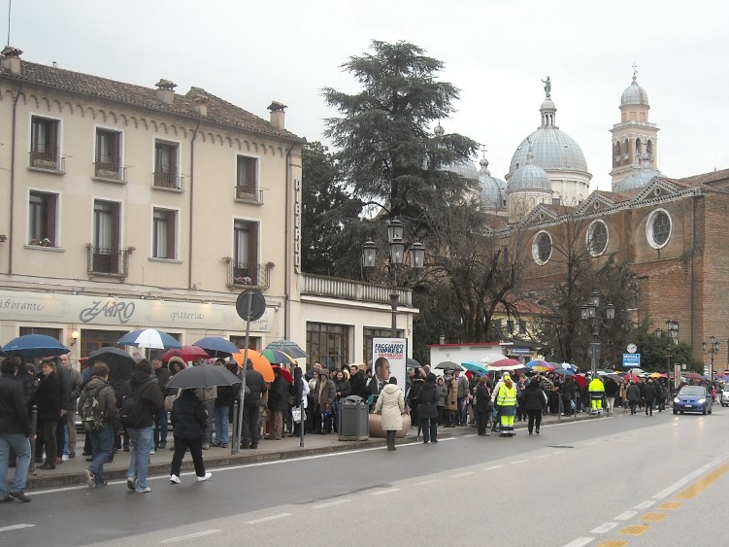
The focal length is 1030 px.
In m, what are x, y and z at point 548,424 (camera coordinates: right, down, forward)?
(6.08, 4.96, 33.88)

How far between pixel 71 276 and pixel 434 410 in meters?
12.8

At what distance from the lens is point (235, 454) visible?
1857 cm

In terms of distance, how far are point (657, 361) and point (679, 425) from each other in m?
40.2

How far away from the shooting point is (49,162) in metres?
30.5

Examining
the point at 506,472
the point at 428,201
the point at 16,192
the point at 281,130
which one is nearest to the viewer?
the point at 506,472

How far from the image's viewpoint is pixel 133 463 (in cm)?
1382

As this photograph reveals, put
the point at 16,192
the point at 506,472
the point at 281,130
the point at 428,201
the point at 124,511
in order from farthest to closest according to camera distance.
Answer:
the point at 428,201
the point at 281,130
the point at 16,192
the point at 506,472
the point at 124,511

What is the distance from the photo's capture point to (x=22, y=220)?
29.6 m

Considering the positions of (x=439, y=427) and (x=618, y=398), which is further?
(x=618, y=398)

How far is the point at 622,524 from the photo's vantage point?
11.3m

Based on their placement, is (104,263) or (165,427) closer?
(165,427)

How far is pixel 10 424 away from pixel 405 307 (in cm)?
2942

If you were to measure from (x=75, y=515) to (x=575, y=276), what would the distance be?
4694cm

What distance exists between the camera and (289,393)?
23349 mm

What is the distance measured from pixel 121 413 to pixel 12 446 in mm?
1467

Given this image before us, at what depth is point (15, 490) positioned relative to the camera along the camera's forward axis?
12848 millimetres

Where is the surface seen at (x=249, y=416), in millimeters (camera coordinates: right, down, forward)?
(-2233, 2786, 20306)

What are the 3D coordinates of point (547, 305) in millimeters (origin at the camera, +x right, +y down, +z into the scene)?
(11285, 1971, 63264)

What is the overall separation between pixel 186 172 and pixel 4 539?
2448 centimetres

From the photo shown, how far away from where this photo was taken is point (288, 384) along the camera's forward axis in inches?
922

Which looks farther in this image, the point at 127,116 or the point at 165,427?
the point at 127,116

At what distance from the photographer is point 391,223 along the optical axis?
2651cm
